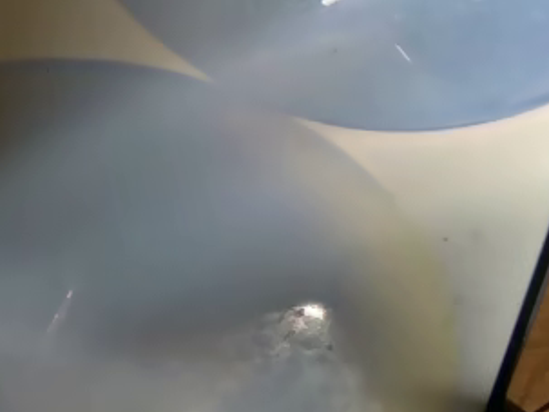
Query: i need the depth for the phone @ <258, 224>
Answer in m. Round it.
Result: 0.07
Query: Point <189, 111> is less than 0.1 meters from camera, true? (Y/N)
Result: Y.
Query: Could you work out the distance between point <33, 296> and the phone @ <258, 224>? Answer in m. Round it.
Result: 0.03
Query: how far is point <48, 320> from point <356, 140> in real life
Answer in m. Round it.
Result: 0.04
Query: Could you work out the distance between point <142, 213> and point <38, 334>? Answer in m. Round it.
Result: 0.02
Query: What's the depth of point <33, 296> in this frame? Answer in m. Round it.
Result: 0.07
